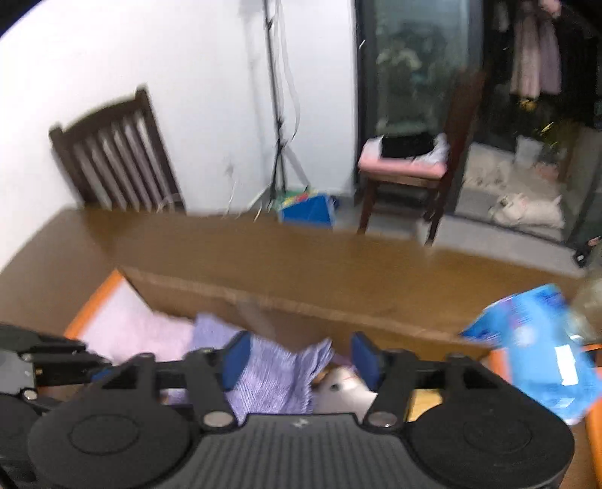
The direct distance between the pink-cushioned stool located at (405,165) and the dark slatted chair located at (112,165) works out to one hundred thirteen centimetres.
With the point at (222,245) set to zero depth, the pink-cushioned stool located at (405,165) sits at seventy-five centimetres.
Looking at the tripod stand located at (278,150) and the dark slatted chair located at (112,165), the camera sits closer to the dark slatted chair.
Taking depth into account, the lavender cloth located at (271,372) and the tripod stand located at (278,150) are one hundred forty-five centimetres apart.
